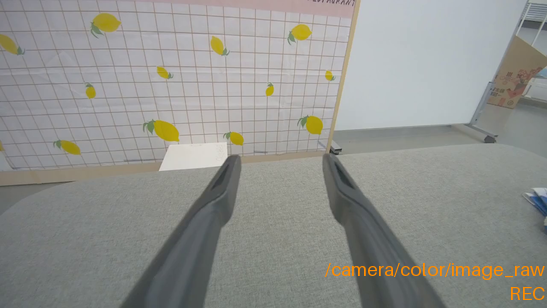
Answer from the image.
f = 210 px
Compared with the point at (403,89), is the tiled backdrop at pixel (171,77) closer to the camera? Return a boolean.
true

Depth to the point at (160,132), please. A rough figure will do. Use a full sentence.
Seen from the camera, the point at (160,132) lies at a depth of 758 millimetres.

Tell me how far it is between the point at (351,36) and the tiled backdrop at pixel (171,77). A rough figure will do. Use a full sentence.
The estimated distance from the tiled backdrop at pixel (171,77) to the point at (351,36) is 641 millimetres.

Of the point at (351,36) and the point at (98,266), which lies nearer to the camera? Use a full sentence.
The point at (351,36) and the point at (98,266) differ in depth, and the closer of them is the point at (98,266).

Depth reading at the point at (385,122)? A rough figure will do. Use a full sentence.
The estimated depth of the point at (385,122) from the camera is 1197 millimetres.

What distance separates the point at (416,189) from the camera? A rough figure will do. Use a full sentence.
The camera sees the point at (416,189) at a depth of 306 millimetres.

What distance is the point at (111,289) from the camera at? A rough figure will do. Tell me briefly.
The scene depth at the point at (111,289) is 171 millimetres.

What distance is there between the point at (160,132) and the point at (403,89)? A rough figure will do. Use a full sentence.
distance from the point at (160,132) to the point at (403,89) is roughly 1205 millimetres

